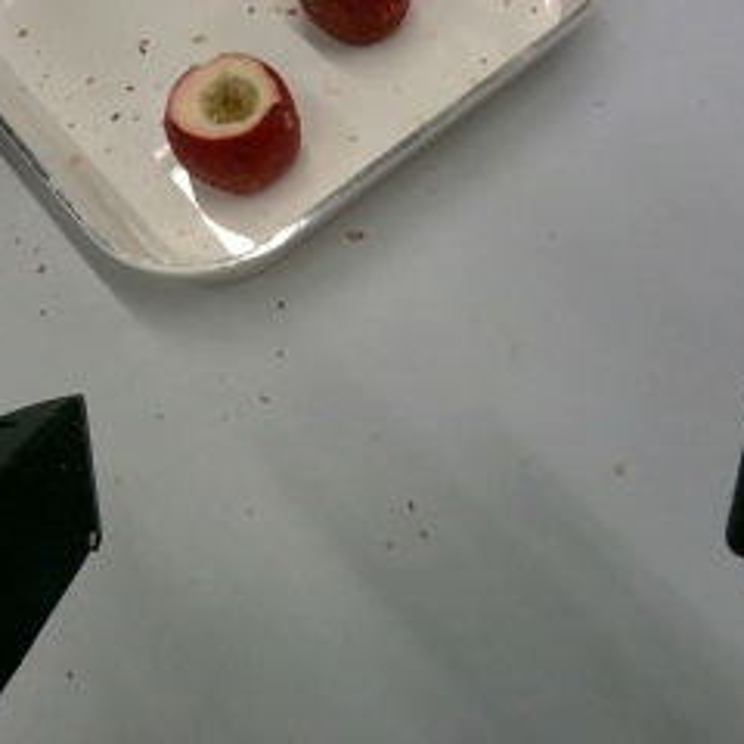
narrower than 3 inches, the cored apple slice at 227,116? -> Yes.
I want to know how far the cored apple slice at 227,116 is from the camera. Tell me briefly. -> Its depth is about 5.9 inches.
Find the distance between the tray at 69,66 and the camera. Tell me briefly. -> Approximately 7.2 inches.
